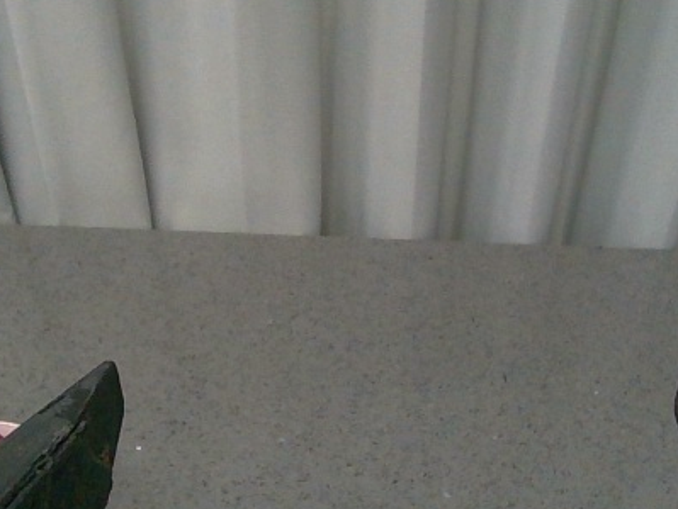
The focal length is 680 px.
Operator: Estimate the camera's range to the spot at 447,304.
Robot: 58.9 centimeters
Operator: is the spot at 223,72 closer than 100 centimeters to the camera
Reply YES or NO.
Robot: YES
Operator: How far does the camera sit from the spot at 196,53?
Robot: 58.5 centimeters
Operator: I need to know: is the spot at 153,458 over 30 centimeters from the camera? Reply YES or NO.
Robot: YES
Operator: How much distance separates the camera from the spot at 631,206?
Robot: 68.0 centimeters
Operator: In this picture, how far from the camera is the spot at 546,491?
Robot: 43.1 centimeters
